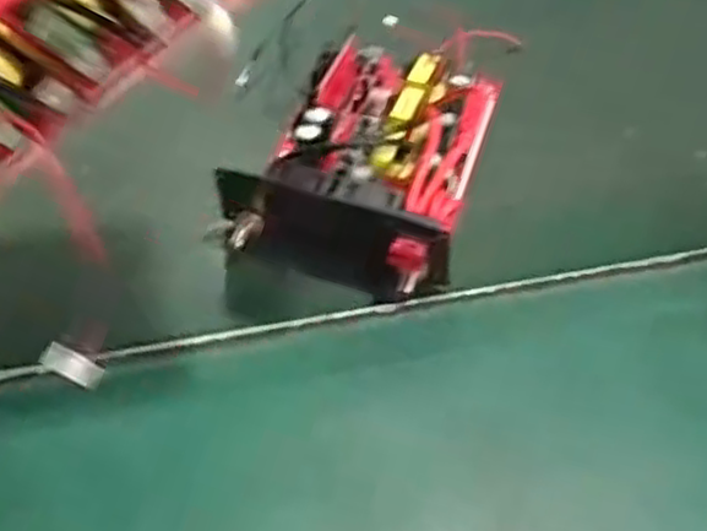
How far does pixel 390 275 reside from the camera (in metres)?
0.48

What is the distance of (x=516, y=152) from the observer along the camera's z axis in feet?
3.08

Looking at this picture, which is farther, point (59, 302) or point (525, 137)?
point (525, 137)

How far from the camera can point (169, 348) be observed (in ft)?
1.47

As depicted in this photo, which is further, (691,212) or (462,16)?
(462,16)

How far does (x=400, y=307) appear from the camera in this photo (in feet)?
1.59

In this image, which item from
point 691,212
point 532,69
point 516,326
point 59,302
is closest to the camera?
point 516,326

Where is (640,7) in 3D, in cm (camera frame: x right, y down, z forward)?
(29.7, -26.7, 88.3)

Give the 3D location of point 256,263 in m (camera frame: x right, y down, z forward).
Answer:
(-0.058, -0.001, 0.506)

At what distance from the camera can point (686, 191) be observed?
844 millimetres

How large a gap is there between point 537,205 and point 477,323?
18.91 inches

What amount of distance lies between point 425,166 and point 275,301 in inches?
4.59

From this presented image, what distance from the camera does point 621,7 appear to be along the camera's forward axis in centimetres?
89.3

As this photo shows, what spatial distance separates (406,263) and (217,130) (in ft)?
0.70

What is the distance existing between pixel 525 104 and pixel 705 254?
1.465 feet

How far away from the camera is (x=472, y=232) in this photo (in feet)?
3.11

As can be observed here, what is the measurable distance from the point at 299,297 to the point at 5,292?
221 millimetres

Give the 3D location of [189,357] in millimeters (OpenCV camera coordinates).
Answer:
(-87, 48, 449)

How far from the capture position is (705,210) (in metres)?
0.83

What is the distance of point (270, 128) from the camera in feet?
2.07

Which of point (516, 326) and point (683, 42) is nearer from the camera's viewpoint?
point (516, 326)

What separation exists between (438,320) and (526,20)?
1.861 feet

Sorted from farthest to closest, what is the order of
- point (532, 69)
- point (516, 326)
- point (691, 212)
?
point (532, 69)
point (691, 212)
point (516, 326)
